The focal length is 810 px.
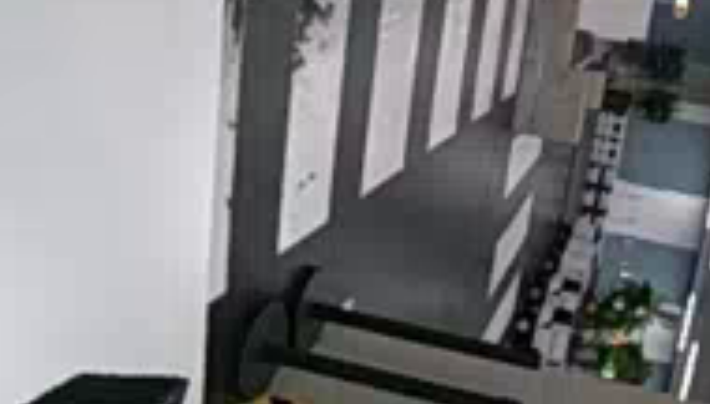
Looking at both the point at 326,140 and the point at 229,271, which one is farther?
the point at 326,140

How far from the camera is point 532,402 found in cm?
296.2

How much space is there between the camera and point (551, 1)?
21.851 feet

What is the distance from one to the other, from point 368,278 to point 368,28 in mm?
1232

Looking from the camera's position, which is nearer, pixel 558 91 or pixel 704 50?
pixel 558 91

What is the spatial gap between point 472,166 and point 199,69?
4.848 metres

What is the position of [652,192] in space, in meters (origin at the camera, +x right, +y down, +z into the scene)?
(4.829, -0.147, 12.646)

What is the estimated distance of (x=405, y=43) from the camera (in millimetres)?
3538

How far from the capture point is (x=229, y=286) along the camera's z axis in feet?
8.189

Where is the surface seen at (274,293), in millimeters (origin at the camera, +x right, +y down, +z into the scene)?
(-257, 306, 2824)

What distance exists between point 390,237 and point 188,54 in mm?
3386

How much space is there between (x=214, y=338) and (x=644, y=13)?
7.348 meters

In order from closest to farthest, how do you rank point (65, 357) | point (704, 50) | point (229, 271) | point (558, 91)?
1. point (65, 357)
2. point (229, 271)
3. point (558, 91)
4. point (704, 50)

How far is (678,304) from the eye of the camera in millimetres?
12657

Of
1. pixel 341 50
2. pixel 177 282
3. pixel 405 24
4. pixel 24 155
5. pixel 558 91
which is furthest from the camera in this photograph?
pixel 558 91

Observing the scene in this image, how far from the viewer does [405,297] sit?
450.4 cm

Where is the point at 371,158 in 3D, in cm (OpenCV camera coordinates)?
(8.2, -18.4, 345.3)

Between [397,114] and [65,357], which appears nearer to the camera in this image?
[65,357]

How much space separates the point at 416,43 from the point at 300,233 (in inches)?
48.69

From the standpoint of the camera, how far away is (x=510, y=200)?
7.254m

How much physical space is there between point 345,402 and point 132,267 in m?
2.279

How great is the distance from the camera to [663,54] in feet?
40.301

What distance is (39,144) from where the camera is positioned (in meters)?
0.508
